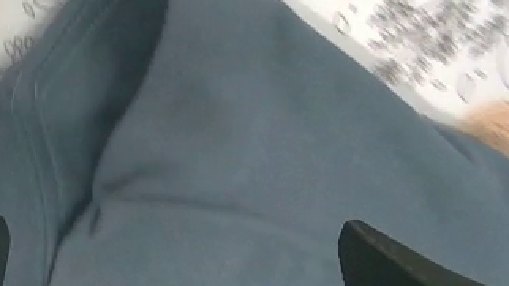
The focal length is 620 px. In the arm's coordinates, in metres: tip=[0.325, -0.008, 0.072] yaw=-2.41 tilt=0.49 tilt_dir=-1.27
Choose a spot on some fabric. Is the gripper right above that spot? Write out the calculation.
Fabric: at (177, 154)
Going straight down, the gripper lands at: (133, 141)
Gap right in the image: about 0.015 m
Gap up in the image: about -0.006 m
Image right, in the arm's axes = (cos(yaw), sin(yaw)) = (cos(-2.41), sin(-2.41)) = (-0.744, -0.668)
Image up, in the arm's axes = (-sin(yaw), cos(yaw)) = (0.668, -0.744)
Move = gap right * image right + gap up * image up = 0.015 * (-0.744, -0.668) + (-0.006) * (0.668, -0.744) = (-0.015, -0.006) m
Target = tip + move = (0.325, -0.008) + (-0.015, -0.006) = (0.310, -0.014) m
Length of the move = sqrt((-0.015)^2 + (-0.006)^2) = 0.016 m
Lined up (within 0.02 m)? 0.016 < 0.02, so yes
